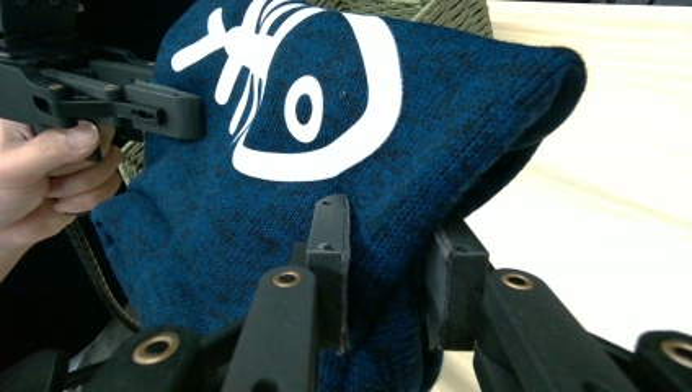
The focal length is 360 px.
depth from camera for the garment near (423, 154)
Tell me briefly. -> 80 mm or so.
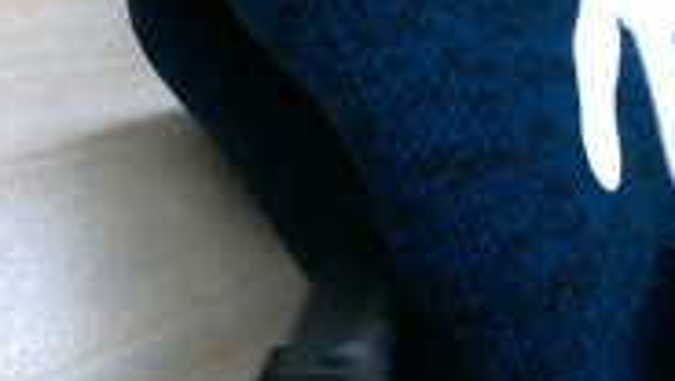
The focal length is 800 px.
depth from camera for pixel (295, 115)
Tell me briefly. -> 92 mm or so.
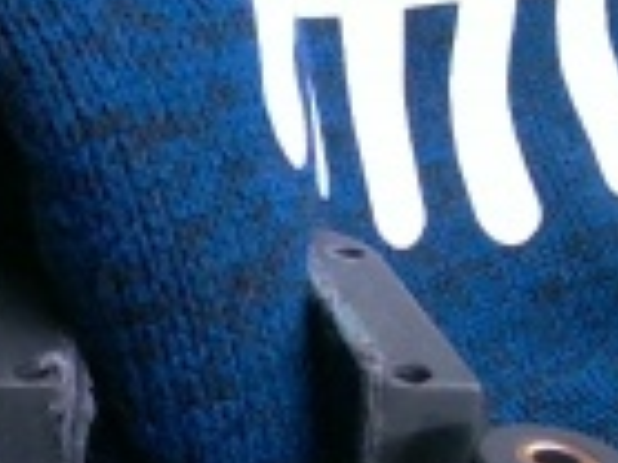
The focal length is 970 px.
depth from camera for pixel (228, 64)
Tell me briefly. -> 86 mm or so.
